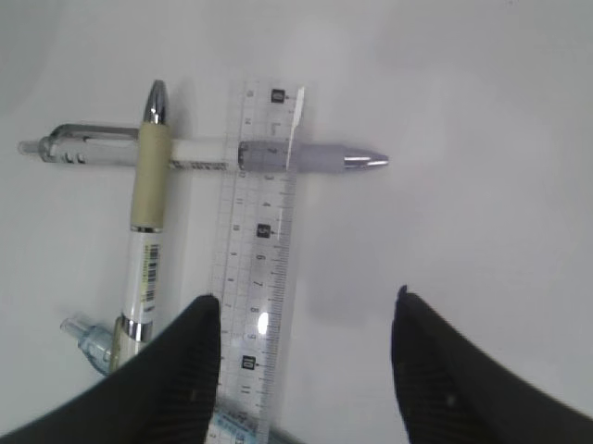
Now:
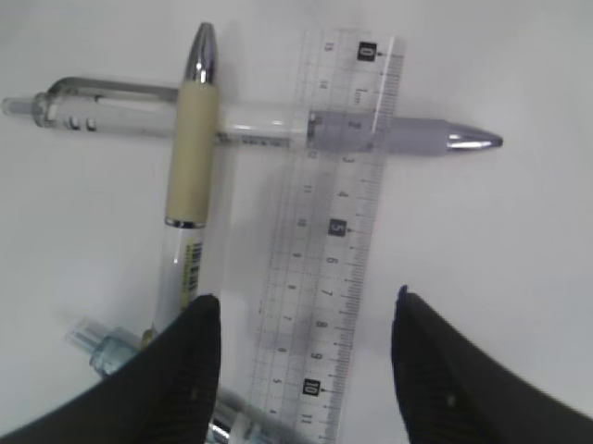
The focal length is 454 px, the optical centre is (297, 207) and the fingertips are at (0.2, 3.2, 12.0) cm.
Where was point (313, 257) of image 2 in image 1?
[246, 255]
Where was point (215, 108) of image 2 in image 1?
[167, 142]
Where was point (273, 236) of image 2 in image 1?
[215, 239]
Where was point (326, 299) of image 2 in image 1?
[257, 289]
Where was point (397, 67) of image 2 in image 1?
[300, 106]
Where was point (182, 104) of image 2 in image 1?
[141, 140]
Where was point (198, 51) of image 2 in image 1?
[153, 100]
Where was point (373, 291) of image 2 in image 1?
[296, 283]
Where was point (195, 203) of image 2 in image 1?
[152, 212]
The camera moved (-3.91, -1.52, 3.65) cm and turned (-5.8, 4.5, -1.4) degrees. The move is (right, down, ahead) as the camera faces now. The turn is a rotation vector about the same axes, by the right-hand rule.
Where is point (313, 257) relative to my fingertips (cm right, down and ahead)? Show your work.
Same point in image 1: (246, 255)
Lens distortion: small
Without the rotation = (246, 255) rotated by (5.8, -4.5, 1.4) degrees = (209, 207)
Shift in x = 209 - 313 = -104 px
Pixels from centre = 209 - 297 = -88 px
Depth = (focal length * move right - pixels from centre * move ahead) / shift = (454 * (-3.91) - (-88) * 3.65) / (-104) = (-1775.14 - (-321.2)) / (-104) = -1453.94 / (-104) = 14.0 cm
Right of the camera = (x - centre x) * depth / focal length = (313 - 297) * 14.0 / 454 = 0.5 cm
Down from the camera = (y - centre y) * depth / focal length = (257 - 207) * 14.0 / 454 = 1.5 cm
From the fingertips = (right, down, depth) - fingertips = (0.5, 1.5, 14.0) - (0.2, 3.2, 12.0) = (0.3, -1.7, 2.0) cm
Would the fingertips close on that exact spot? no
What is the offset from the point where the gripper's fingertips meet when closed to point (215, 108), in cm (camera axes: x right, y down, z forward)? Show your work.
Same point in image 1: (167, 142)
Lens distortion: small
Without the rotation = (167, 142) rotated by (5.8, -4.5, 1.4) degrees = (127, 88)
Shift in x = 127 - 215 = -88 px
Pixels from centre = 127 - 297 = -170 px
Depth = (focal length * move right - pixels from centre * move ahead) / shift = (454 * (-3.91) - (-170) * 3.65) / (-88) = (-1775.14 - (-620.5)) / (-88) = -1154.64 / (-88) = 13.1 cm
Right of the camera = (x - centre x) * depth / focal length = (215 - 297) * 13.1 / 454 = -2.4 cm
Down from the camera = (y - centre y) * depth / focal length = (108 - 207) * 13.1 / 454 = -2.9 cm
From the fingertips = (right, down, depth) - fingertips = (-2.4, -2.9, 13.1) - (0.2, 3.2, 12.0) = (-2.6, -6.1, 1.1) cm
Would the fingertips close on that exact spot? no
